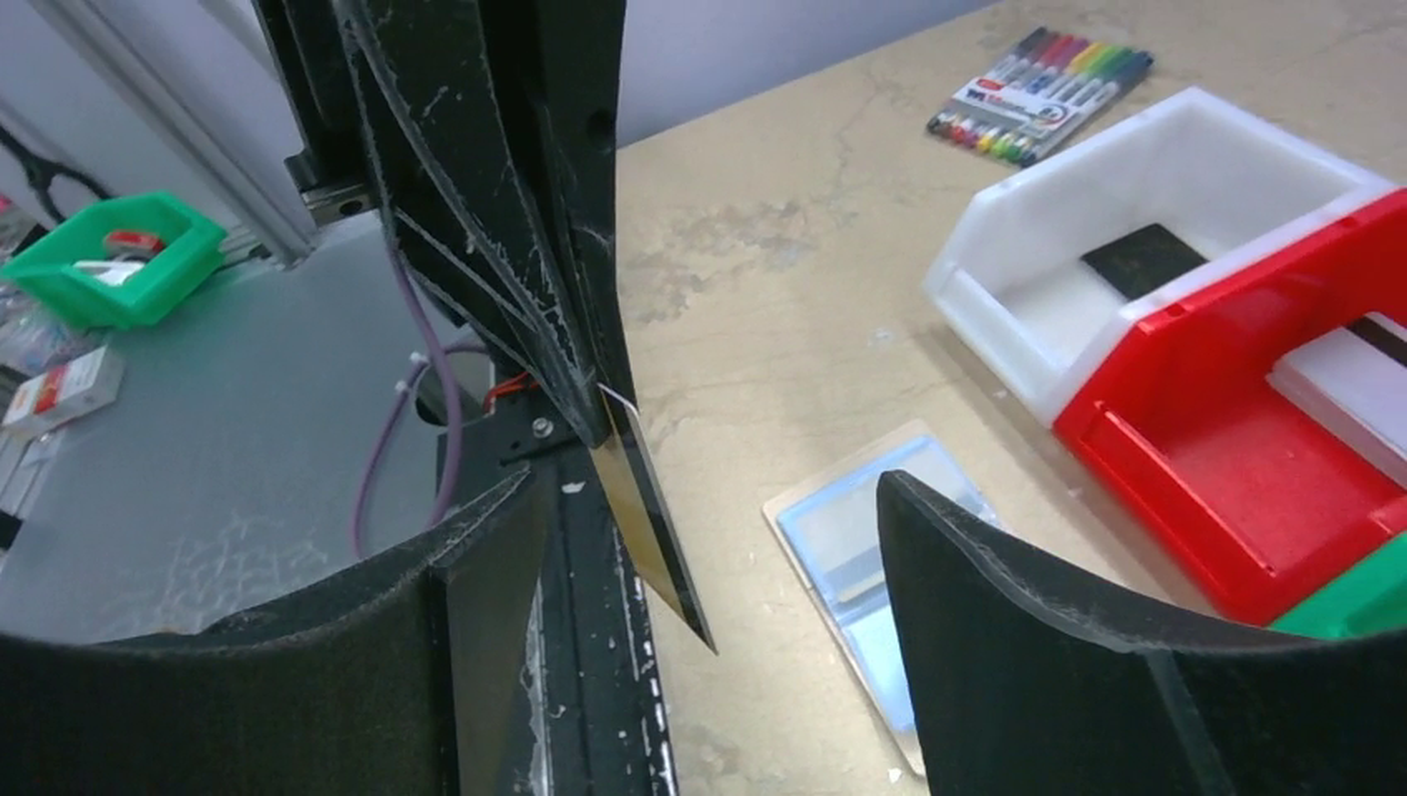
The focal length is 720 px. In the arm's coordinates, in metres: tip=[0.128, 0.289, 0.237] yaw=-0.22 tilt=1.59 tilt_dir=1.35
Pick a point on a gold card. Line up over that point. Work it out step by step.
Gold card: at (652, 506)
Spot straight below the gripper: (859, 760)
Offset right in the picture ≈ -0.026 m
Offset up in the picture ≈ 0.020 m
Picture right, in the arm's axes = (cos(yaw), sin(yaw)) = (cos(-0.22), sin(-0.22)) = (0.976, -0.218)
Picture up, in the arm's axes = (-sin(yaw), cos(yaw)) = (0.218, 0.976)
Move = offset right · picture right + offset up · picture up = -0.026 · (0.976, -0.218) + 0.020 · (0.218, 0.976) = (-0.021, 0.025) m
Goal = tip + move = (0.128, 0.289) + (-0.021, 0.025) = (0.107, 0.314) m
Distance to move = √((-0.021)² + 0.025²) = 0.033 m
Lined up to begin with (within 0.02 m)? 0.033 ≥ 0.02, so no
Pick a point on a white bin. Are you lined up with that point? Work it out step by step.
White bin: at (996, 241)
Spot straight below the gripper: (859, 760)
Offset right in the picture ≈ 0.119 m
Offset up in the picture ≈ 0.253 m
Picture right, in the arm's axes = (cos(yaw), sin(yaw)) = (cos(-0.22), sin(-0.22)) = (0.976, -0.218)
Picture up, in the arm's axes = (-sin(yaw), cos(yaw)) = (0.218, 0.976)
Move = offset right · picture right + offset up · picture up = 0.119 · (0.976, -0.218) + 0.253 · (0.218, 0.976) = (0.171, 0.221) m
Goal = tip + move = (0.128, 0.289) + (0.171, 0.221) = (0.299, 0.510) m
Distance to move = √(0.171² + 0.221²) = 0.279 m
Lined up (within 0.02 m)? 0.279 ≥ 0.02, so no
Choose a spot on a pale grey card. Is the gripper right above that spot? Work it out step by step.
Pale grey card: at (1353, 382)
Spot straight below the gripper: (859, 760)
Offset right in the picture ≈ 0.254 m
Offset up in the picture ≈ 0.140 m
Picture right, in the arm's axes = (cos(yaw), sin(yaw)) = (cos(-0.22), sin(-0.22)) = (0.976, -0.218)
Picture up, in the arm's axes = (-sin(yaw), cos(yaw)) = (0.218, 0.976)
Move = offset right · picture right + offset up · picture up = 0.254 · (0.976, -0.218) + 0.140 · (0.218, 0.976) = (0.278, 0.081) m
Goal = tip + move = (0.128, 0.289) + (0.278, 0.081) = (0.406, 0.370) m
Distance to move = √(0.278² + 0.081²) = 0.290 m
Lined up (within 0.02 m)? 0.290 ≥ 0.02, so no
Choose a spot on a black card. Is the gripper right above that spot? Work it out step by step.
Black card: at (1145, 257)
Spot straight below the gripper: (859, 760)
Offset right in the picture ≈ 0.208 m
Offset up in the picture ≈ 0.262 m
Picture right, in the arm's axes = (cos(yaw), sin(yaw)) = (cos(-0.22), sin(-0.22)) = (0.976, -0.218)
Picture up, in the arm's axes = (-sin(yaw), cos(yaw)) = (0.218, 0.976)
Move = offset right · picture right + offset up · picture up = 0.208 · (0.976, -0.218) + 0.262 · (0.218, 0.976) = (0.260, 0.210) m
Goal = tip + move = (0.128, 0.289) + (0.260, 0.210) = (0.388, 0.499) m
Distance to move = √(0.260² + 0.210²) = 0.334 m
Lined up (within 0.02 m)? 0.334 ≥ 0.02, so no
